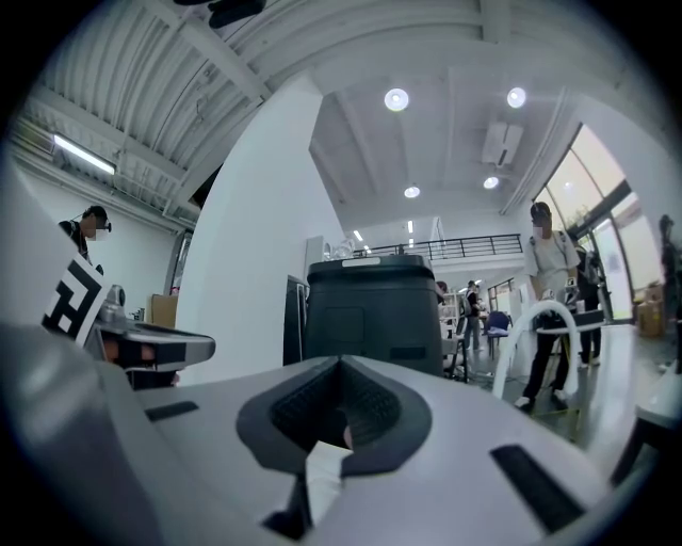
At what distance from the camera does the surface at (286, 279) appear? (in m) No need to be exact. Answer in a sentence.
Measured from the camera, the surface at (286, 279) is 0.48 m away.

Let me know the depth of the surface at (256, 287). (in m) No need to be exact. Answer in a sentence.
The surface at (256, 287) has a depth from the camera of 0.38 m.

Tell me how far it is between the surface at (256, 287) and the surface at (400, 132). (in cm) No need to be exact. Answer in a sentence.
The segment joining the surface at (256, 287) and the surface at (400, 132) has a length of 493 cm.

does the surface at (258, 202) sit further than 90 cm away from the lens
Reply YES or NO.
NO

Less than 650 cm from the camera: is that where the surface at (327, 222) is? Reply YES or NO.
YES

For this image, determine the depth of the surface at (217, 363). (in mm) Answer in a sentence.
Along the camera's viewing axis, the surface at (217, 363) is 257 mm out.

